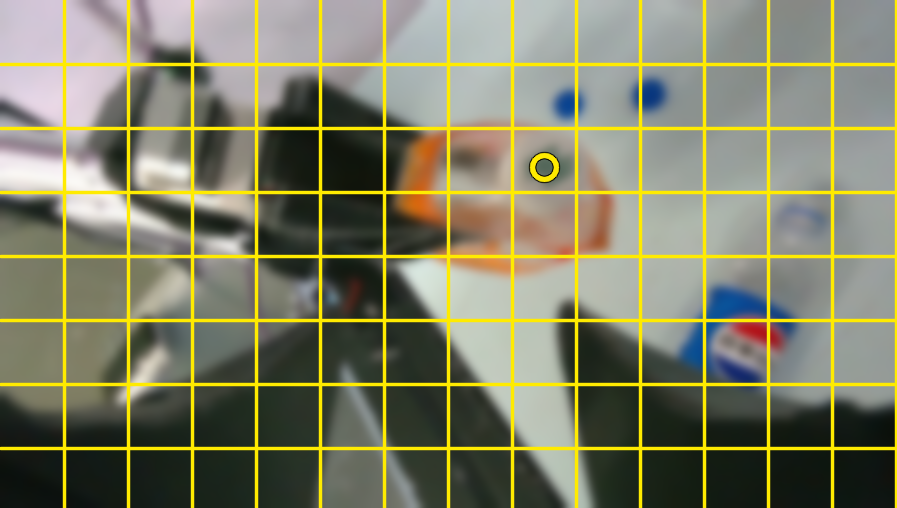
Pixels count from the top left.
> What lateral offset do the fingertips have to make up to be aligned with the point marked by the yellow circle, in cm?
3.3 cm to the right, roughly.
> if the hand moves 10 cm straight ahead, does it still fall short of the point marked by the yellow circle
No.
